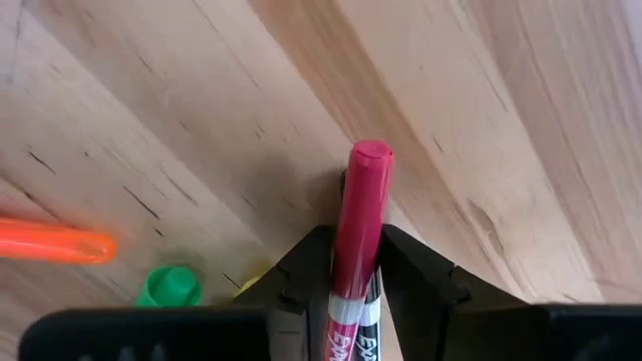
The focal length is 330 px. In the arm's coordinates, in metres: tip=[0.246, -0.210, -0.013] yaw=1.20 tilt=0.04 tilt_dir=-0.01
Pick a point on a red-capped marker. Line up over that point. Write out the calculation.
Red-capped marker: at (366, 191)
Spot straight below the gripper: (359, 236)
Gap right in the picture ≈ -0.001 m
Gap up in the picture ≈ 0.025 m
Picture right, in the arm's axes = (cos(yaw), sin(yaw)) = (cos(1.20), sin(1.20)) = (0.362, 0.932)
Picture up, in the arm's axes = (-sin(yaw), cos(yaw)) = (-0.932, 0.362)
Move = gap right × picture right + gap up × picture up = -0.001 × (0.362, 0.932) + 0.025 × (-0.932, 0.362) = (-0.024, 0.008) m
Goal = tip + move = (0.246, -0.210) + (-0.024, 0.008) = (0.222, -0.202) m
Length of the move = √((-0.024)² + 0.008²) = 0.025 m
Lined up before the move (within 0.02 m)? 0.025 ≥ 0.02, so no
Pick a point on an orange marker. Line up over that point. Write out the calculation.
Orange marker: at (50, 241)
Spot straight below the gripper: (359, 236)
Gap right in the picture ≈ -0.097 m
Gap up in the picture ≈ 0.003 m
Picture right, in the arm's axes = (cos(yaw), sin(yaw)) = (cos(1.20), sin(1.20)) = (0.362, 0.932)
Picture up, in the arm's axes = (-sin(yaw), cos(yaw)) = (-0.932, 0.362)
Move = gap right × picture right + gap up × picture up = -0.097 × (0.362, 0.932) + 0.003 × (-0.932, 0.362) = (-0.038, -0.089) m
Goal = tip + move = (0.246, -0.210) + (-0.038, -0.089) = (0.208, -0.299) m
Length of the move = √((-0.038)² + (-0.089)²) = 0.097 m
Lined up before the move (within 0.02 m)? 0.097 ≥ 0.02, so no
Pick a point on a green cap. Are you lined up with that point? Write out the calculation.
Green cap: at (169, 286)
Spot straight below the gripper: (359, 236)
Gap right in the picture ≈ -0.064 m
Gap up in the picture ≈ -0.015 m
Picture right, in the arm's axes = (cos(yaw), sin(yaw)) = (cos(1.20), sin(1.20)) = (0.362, 0.932)
Picture up, in the arm's axes = (-sin(yaw), cos(yaw)) = (-0.932, 0.362)
Move = gap right × picture right + gap up × picture up = -0.064 × (0.362, 0.932) + (-0.015) × (-0.932, 0.362) = (-0.009, -0.065) m
Goal = tip + move = (0.246, -0.210) + (-0.009, -0.065) = (0.237, -0.275) m
Length of the move = √((-0.009)² + (-0.065)²) = 0.066 m
Lined up (within 0.02 m)? 0.066 ≥ 0.02, so no
